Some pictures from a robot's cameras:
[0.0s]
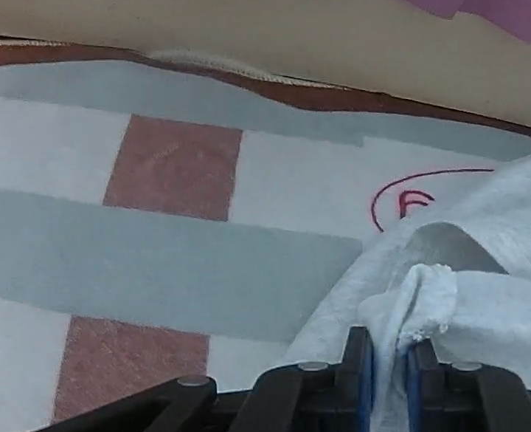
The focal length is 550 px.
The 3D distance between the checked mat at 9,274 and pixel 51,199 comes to 0.045 metres.
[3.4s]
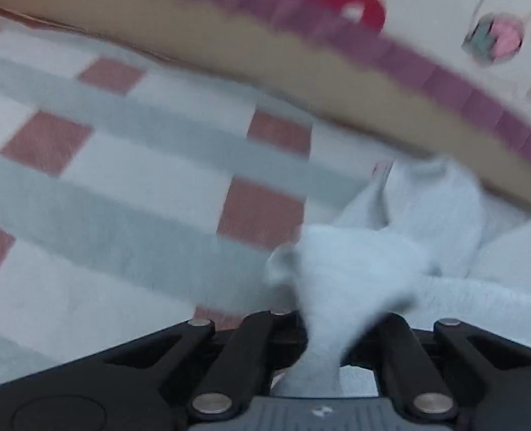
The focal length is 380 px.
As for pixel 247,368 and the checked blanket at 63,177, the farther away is the checked blanket at 63,177.
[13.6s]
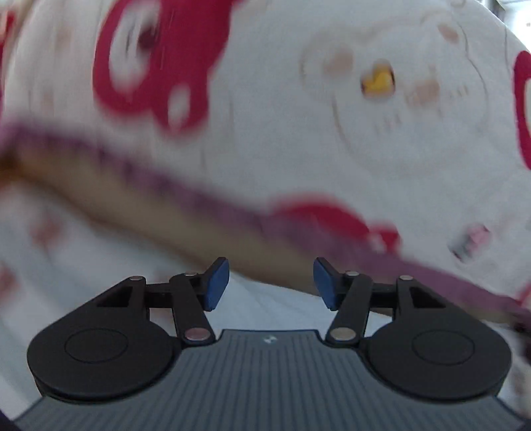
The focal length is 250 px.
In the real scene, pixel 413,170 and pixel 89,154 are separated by 0.464 metres, point to point.
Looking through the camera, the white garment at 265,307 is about 0.326 metres away.
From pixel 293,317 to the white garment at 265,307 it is 0.044 metres.
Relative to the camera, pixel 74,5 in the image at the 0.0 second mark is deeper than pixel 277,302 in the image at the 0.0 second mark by 0.055 metres.
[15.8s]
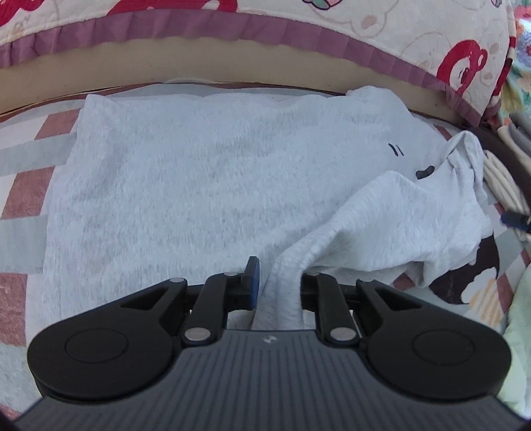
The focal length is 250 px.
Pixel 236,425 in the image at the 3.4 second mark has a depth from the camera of 0.056 metres.
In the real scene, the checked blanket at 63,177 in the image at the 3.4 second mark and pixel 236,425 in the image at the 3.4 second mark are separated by 0.275 metres, point to point.
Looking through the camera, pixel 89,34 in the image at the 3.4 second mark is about 0.411 metres away.
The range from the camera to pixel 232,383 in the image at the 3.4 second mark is 0.068 metres.
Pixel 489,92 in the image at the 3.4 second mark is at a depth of 0.428 metres.
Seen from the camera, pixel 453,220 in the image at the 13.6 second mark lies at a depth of 0.303 metres.
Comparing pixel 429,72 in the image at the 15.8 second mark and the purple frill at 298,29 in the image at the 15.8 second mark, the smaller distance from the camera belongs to the purple frill at 298,29 in the image at the 15.8 second mark.
